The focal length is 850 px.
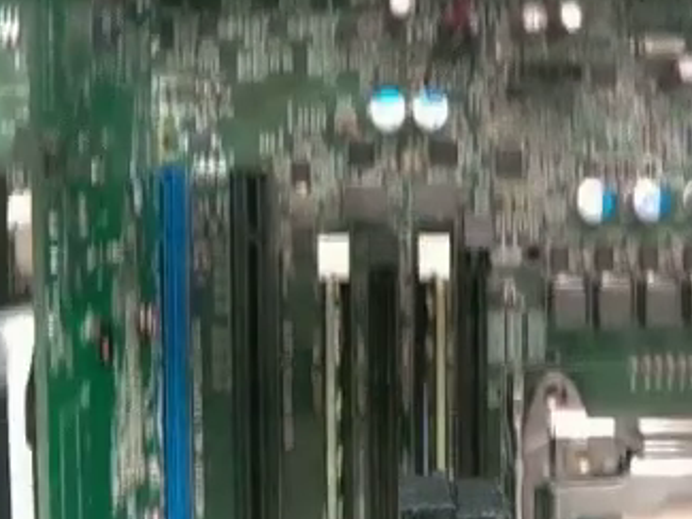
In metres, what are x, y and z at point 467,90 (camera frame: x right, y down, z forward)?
(0.028, -0.038, 0.189)

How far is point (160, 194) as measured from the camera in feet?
0.604

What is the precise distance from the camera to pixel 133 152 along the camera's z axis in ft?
0.534

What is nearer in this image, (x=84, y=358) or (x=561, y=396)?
(x=84, y=358)

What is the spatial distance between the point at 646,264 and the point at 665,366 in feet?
0.079

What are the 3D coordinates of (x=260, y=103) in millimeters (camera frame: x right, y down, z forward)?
(-19, -36, 191)

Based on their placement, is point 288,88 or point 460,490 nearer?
point 460,490

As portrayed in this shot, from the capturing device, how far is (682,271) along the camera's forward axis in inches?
7.44

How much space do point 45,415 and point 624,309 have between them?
12.2 centimetres

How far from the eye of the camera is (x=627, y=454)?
19.2cm

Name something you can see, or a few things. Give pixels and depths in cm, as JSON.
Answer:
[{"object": "metal processor socket", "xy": [676, 458], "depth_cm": 19.0}]

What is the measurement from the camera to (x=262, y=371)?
7.58 inches

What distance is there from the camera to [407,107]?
18.8 cm

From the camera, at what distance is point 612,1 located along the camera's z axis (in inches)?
7.25

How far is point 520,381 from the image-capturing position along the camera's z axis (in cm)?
19.3

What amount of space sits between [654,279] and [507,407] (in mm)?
44

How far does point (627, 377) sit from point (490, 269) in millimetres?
40
